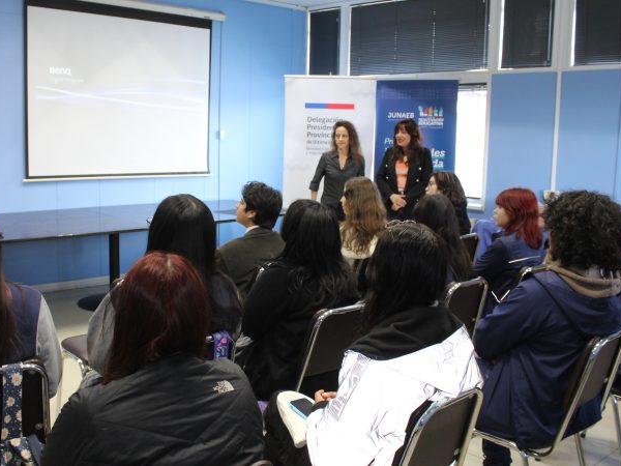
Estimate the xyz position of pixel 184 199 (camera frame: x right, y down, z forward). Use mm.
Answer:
(-442, -118, 2449)

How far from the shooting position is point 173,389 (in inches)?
54.0

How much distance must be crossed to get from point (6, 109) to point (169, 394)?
4.82 metres

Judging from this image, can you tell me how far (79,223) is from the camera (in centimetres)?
515

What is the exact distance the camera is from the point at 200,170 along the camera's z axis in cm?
699

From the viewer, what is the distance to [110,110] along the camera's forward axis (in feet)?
20.2

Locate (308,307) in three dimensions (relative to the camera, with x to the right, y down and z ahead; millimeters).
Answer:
(-6, 265, 2516)

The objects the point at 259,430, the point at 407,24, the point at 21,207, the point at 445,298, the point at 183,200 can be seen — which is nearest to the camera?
the point at 259,430

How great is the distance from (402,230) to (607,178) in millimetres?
4757

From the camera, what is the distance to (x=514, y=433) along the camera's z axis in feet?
7.79

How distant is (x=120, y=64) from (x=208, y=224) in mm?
4217

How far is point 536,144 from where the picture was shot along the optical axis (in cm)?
631

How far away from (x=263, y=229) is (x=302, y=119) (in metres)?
4.04

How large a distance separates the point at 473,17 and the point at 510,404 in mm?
5113

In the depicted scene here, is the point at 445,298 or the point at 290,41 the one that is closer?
the point at 445,298

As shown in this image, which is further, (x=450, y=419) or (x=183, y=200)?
(x=183, y=200)

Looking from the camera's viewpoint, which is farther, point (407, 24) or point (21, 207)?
point (407, 24)

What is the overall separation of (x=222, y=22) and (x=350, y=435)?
6.00 metres

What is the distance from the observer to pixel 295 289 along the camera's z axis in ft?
8.15

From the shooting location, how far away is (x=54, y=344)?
210cm

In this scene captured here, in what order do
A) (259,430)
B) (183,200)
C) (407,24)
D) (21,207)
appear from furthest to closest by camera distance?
1. (407,24)
2. (21,207)
3. (183,200)
4. (259,430)

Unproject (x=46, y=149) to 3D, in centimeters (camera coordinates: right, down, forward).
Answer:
(-222, -70, 578)

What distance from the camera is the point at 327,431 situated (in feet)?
5.50
